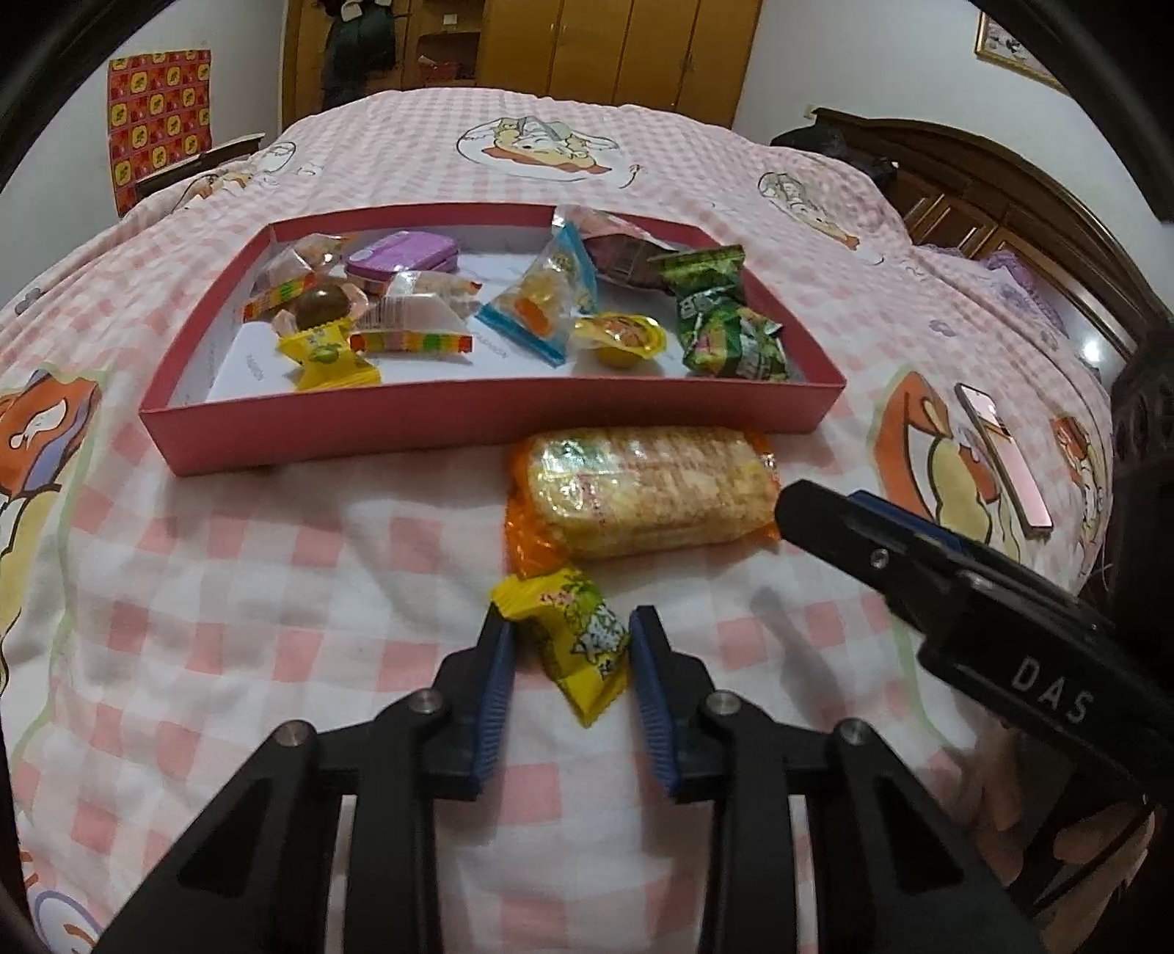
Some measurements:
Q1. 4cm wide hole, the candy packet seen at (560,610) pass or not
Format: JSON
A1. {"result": true}

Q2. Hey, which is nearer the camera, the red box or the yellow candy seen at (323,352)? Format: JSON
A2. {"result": "red box"}

